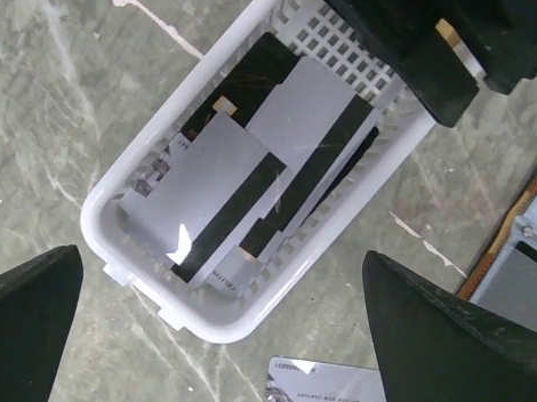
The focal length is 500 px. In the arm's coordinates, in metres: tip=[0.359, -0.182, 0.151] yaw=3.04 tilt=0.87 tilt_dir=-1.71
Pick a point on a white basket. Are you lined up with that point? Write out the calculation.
White basket: at (297, 10)
Spot straight below the gripper: (219, 231)
Offset right in the image ~ 0.043 m
Offset up in the image ~ 0.126 m
Image right, in the arm's axes = (cos(yaw), sin(yaw)) = (cos(3.04), sin(3.04)) = (-0.995, 0.101)
Image up, in the arm's axes = (-sin(yaw), cos(yaw)) = (-0.101, -0.995)
Move = offset right * image right + offset up * image up = 0.043 * (-0.995, 0.101) + 0.126 * (-0.101, -0.995) = (-0.056, -0.121) m
New position = tip + move = (0.359, -0.182) + (-0.056, -0.121) = (0.303, -0.303) m
Length of the move = sqrt((-0.056)**2 + (-0.121)**2) = 0.133 m
Lined up (within 0.02 m)? 0.133 >= 0.02, so no
